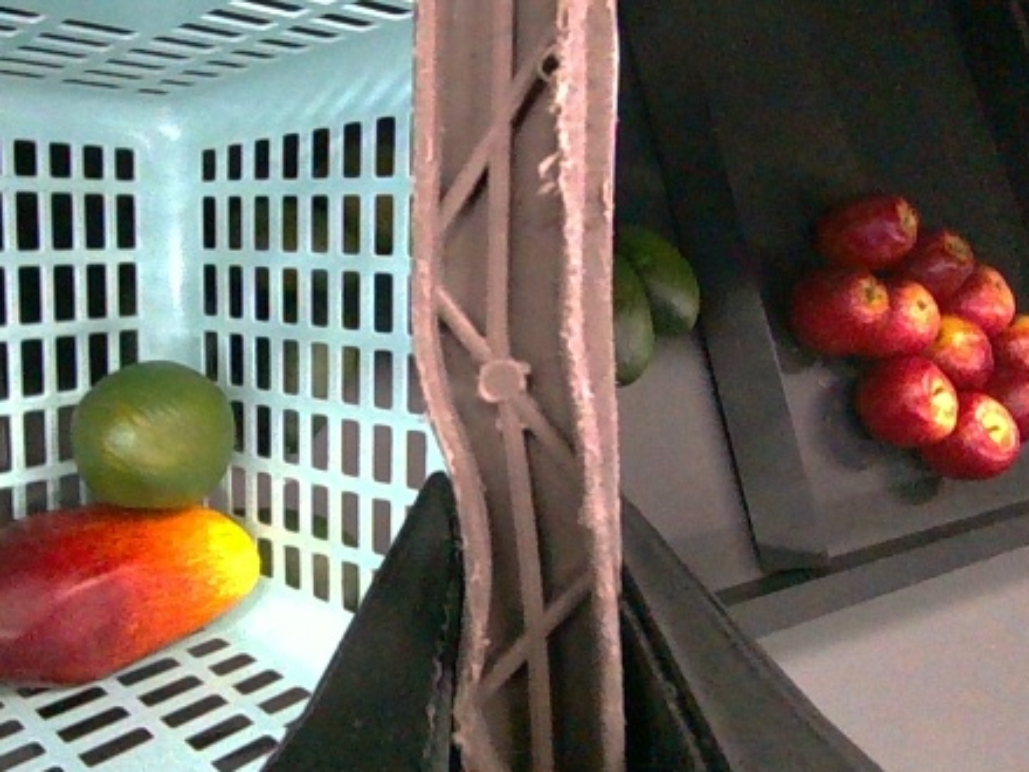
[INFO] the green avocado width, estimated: 5.8 centimeters.
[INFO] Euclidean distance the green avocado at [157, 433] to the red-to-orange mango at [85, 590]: 5.7 centimeters.
